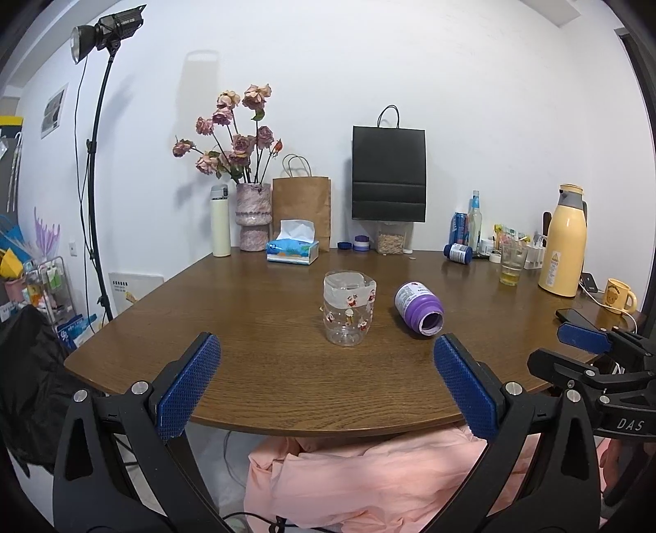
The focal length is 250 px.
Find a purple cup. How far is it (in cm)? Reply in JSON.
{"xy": [419, 304], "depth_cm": 34.7}
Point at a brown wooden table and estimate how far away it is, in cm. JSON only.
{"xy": [266, 369], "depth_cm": 28.0}
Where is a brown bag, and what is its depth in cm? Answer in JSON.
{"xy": [302, 209], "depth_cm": 86.5}
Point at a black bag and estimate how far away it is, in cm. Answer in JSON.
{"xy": [388, 172], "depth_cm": 77.4}
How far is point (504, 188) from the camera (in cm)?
89.2
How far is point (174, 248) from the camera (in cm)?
95.9
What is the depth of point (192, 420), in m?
0.191
